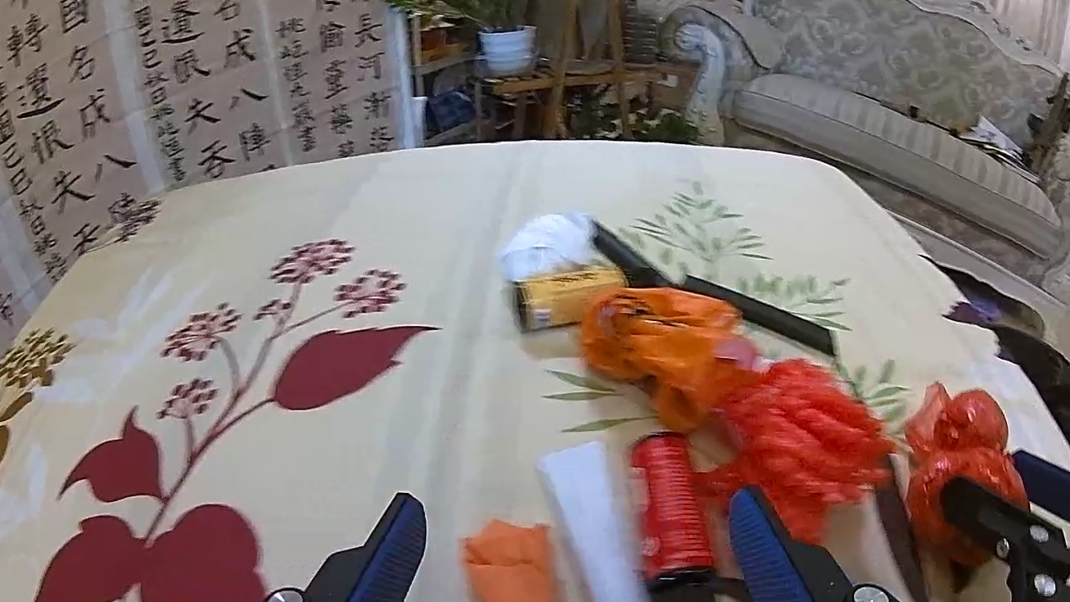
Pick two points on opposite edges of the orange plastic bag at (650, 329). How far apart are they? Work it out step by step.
Real size: about 6.3 cm
Edges: (601, 292), (731, 391)
Size in pixels = sqrt((731 - 601)^2 + (391 - 292)^2) = 163 px
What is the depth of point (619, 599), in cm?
13.7
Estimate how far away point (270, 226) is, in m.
0.323
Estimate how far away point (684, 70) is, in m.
1.576
